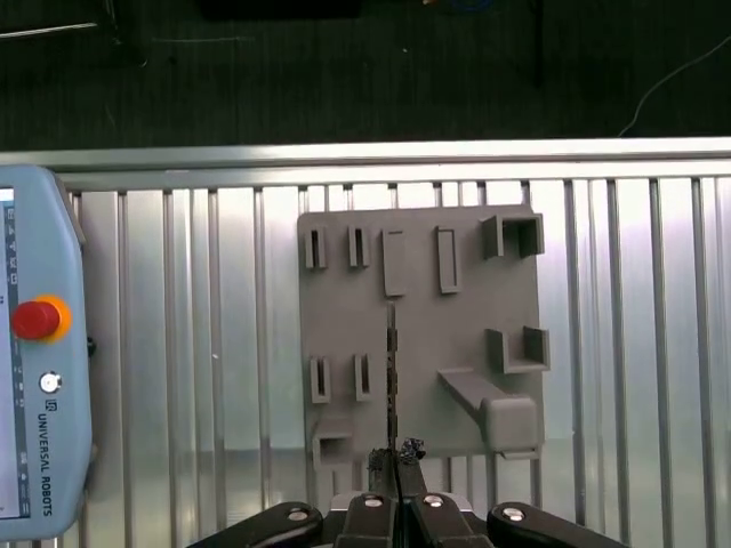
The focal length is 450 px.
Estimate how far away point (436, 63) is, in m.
1.23
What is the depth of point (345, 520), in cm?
10.6
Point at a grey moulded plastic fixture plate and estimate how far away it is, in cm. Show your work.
Location: (455, 267)
Edges: (419, 210), (430, 453)
Apparent size = √((430 − 419)² + (453 − 210)²) = 243 px
Physical size ≈ 21.1 cm
Depth = focal length × physical size / apparent size = 450 × 21.1 / 243 = 39.1 cm
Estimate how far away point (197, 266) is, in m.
0.39
